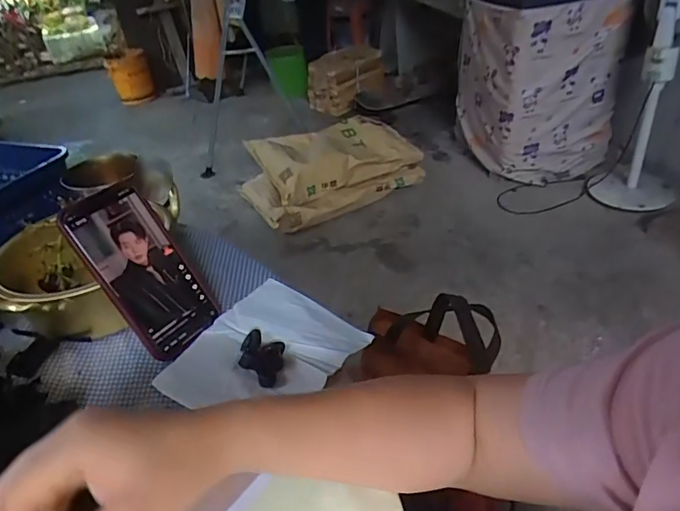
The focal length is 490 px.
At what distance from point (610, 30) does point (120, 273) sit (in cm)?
241.6

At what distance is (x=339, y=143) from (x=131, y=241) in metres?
2.032

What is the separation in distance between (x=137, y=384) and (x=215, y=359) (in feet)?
0.227

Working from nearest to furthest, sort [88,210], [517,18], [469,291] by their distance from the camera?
[88,210] → [469,291] → [517,18]

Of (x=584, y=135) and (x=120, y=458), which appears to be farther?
(x=584, y=135)

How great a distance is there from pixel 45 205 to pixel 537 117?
211.9 centimetres

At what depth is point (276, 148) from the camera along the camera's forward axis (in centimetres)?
231.0

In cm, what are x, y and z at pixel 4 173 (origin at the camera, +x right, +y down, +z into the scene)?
(-49.1, -12.1, 71.6)

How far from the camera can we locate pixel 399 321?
2.535 feet

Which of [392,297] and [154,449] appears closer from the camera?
[154,449]

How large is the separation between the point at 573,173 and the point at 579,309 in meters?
1.076

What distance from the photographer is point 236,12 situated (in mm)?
2465

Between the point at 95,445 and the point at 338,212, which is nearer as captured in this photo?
the point at 95,445

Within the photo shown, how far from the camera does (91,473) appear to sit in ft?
0.736

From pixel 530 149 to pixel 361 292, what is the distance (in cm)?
118.6

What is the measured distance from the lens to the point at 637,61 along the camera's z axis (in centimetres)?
229.5

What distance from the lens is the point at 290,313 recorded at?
1.592ft

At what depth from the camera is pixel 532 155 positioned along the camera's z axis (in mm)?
2327

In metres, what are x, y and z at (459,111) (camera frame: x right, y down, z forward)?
(0.631, -0.764, 2.596)

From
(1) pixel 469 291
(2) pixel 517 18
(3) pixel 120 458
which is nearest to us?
(3) pixel 120 458

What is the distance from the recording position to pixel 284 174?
218.9 centimetres

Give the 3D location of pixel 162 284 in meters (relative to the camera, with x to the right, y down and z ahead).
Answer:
(-0.166, 0.027, 0.460)

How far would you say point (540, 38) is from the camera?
6.727 ft
